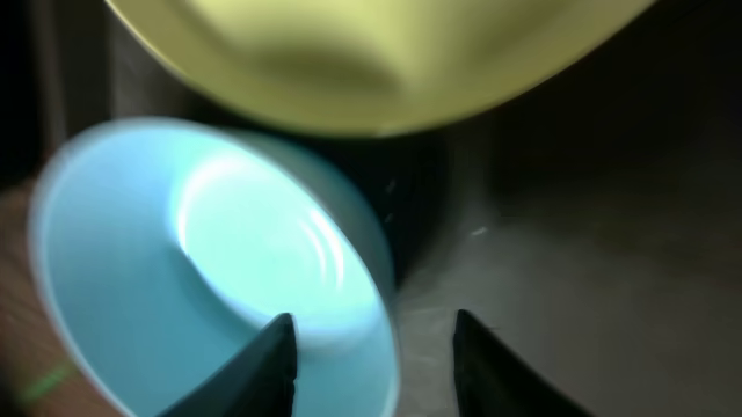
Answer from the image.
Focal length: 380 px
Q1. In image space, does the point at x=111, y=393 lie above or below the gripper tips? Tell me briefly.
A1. In the photo, the point at x=111, y=393 is below the gripper tips.

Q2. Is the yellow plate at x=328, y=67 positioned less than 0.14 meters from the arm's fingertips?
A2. Yes

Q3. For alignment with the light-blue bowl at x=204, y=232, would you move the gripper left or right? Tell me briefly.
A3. To reach the light-blue bowl at x=204, y=232, the hand has to go left.

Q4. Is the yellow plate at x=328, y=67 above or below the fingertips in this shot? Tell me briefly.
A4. The yellow plate at x=328, y=67 appears above the fingertips in the shot.

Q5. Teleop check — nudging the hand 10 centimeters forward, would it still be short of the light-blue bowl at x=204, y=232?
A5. No

